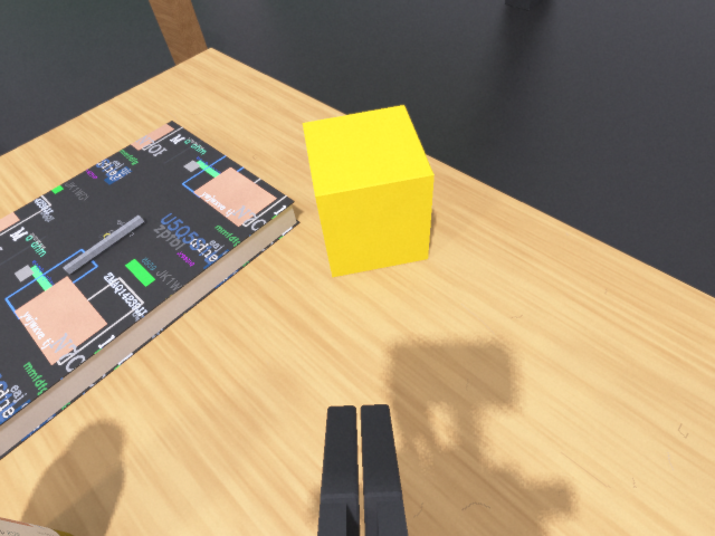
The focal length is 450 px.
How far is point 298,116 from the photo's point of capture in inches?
15.86

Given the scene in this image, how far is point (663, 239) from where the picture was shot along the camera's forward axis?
1.052 meters

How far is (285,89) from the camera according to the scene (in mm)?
431

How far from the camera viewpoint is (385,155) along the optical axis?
0.813ft

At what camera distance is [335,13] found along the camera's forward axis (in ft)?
6.193

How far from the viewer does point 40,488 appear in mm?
227

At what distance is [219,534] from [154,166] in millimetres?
256

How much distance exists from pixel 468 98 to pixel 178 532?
1476mm

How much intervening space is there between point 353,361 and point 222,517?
0.099m

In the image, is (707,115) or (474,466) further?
(707,115)

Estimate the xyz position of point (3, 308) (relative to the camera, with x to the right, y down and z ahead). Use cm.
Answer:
(-21.3, 2.5, 27.0)

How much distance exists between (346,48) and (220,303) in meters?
1.658

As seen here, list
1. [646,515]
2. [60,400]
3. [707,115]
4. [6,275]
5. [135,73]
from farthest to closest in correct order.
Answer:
[135,73] → [707,115] → [6,275] → [60,400] → [646,515]

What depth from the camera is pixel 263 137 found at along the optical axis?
38.8cm

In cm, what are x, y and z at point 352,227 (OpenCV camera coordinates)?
(-0.3, -2.3, 25.7)

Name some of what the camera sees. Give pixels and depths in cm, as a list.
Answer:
- box (371, 189): 23.7 cm
- book (127, 280): 27.5 cm

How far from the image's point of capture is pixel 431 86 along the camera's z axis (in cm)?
150.7

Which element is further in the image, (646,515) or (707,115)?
(707,115)
